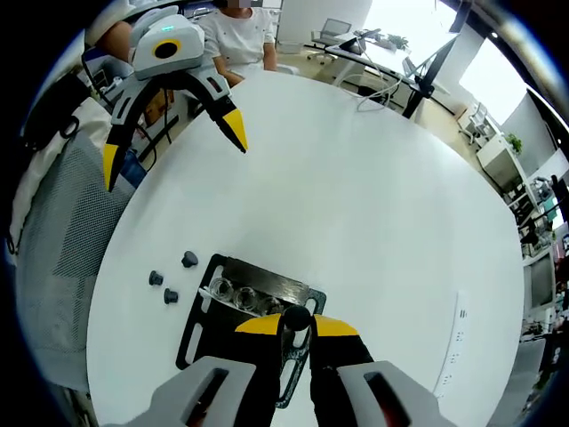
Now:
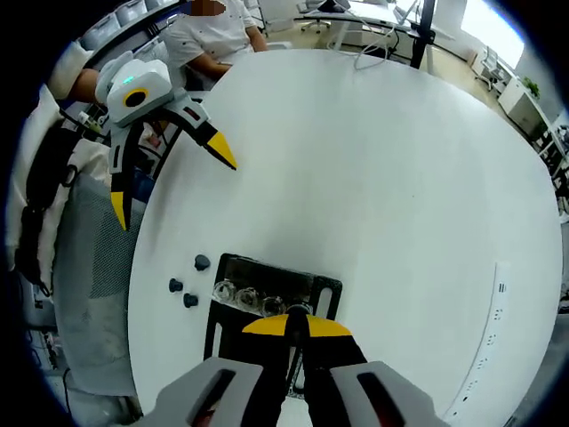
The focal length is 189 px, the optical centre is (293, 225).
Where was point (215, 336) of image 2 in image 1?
[192, 337]
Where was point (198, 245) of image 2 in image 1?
[186, 242]
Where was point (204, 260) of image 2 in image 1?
[193, 257]
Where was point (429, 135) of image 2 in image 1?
[411, 178]
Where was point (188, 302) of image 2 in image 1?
[169, 298]
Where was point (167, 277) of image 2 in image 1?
[148, 268]
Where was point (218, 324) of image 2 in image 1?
[198, 324]
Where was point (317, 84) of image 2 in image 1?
[322, 114]
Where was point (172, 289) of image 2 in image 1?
[151, 282]
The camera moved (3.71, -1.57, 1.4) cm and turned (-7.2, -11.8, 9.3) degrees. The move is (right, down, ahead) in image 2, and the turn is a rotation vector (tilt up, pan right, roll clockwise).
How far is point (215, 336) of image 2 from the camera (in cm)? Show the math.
Same point in image 1: (192, 337)
Lens distortion: too large to triangulate
Estimated depth ≈ 18.4 cm
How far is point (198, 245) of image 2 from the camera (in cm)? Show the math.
Same point in image 1: (186, 242)
Lens distortion: too large to triangulate
Estimated depth ≈ 21.7 cm
